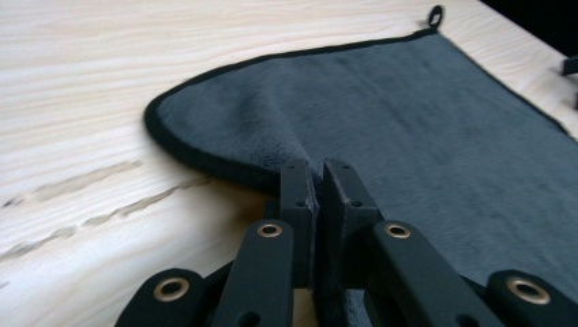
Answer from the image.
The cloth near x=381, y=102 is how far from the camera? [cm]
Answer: 24.7cm.
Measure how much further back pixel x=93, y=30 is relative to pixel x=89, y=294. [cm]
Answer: 9.3cm.
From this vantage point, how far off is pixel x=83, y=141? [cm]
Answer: 15.7cm.
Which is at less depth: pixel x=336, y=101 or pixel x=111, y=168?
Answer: Pixel x=111, y=168.
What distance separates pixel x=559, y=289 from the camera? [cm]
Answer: 18.0cm.
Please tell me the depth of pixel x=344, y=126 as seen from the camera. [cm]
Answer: 21.9cm.
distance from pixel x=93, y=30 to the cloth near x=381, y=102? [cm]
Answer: 22.5cm.
